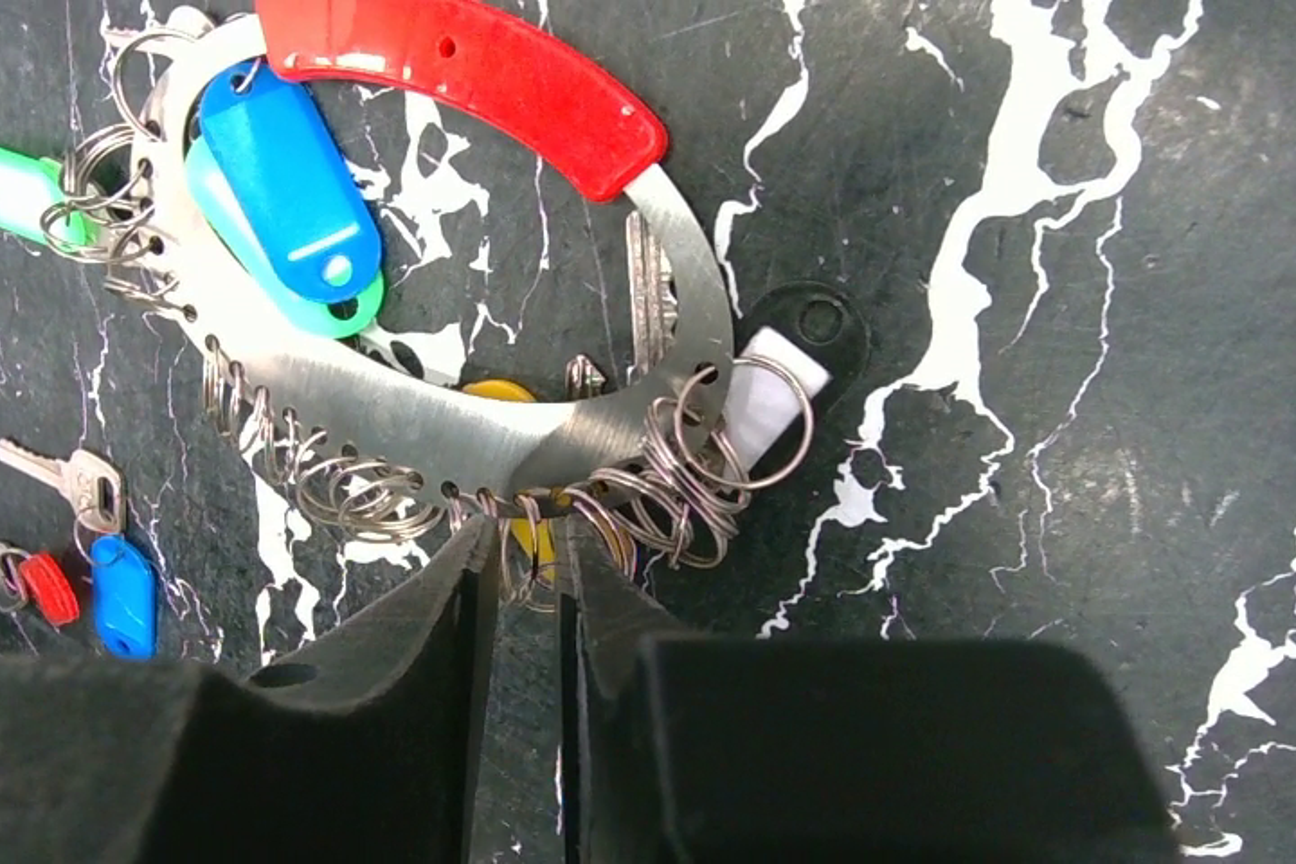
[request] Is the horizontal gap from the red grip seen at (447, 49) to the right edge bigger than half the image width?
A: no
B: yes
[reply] B
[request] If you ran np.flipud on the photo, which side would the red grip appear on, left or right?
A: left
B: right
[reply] A
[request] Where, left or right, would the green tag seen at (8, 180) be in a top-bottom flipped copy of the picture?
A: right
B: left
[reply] B
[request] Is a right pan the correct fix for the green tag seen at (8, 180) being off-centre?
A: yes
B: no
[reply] B
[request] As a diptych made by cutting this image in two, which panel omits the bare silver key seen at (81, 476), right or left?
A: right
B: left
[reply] A
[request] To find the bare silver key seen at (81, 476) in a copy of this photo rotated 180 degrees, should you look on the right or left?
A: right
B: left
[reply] A
